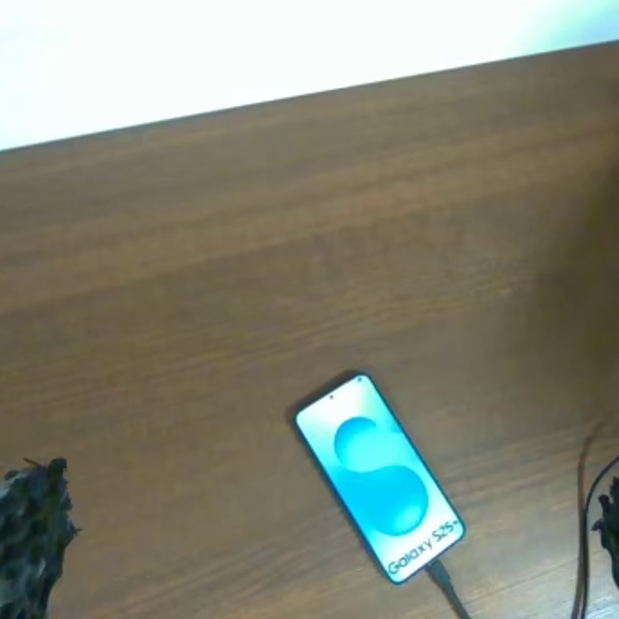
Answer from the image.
### Estimate the distance from the fingertips to the phone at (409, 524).
a. 77.5 centimetres
b. 147.5 centimetres
c. 280.4 centimetres
d. 40.8 centimetres
d.

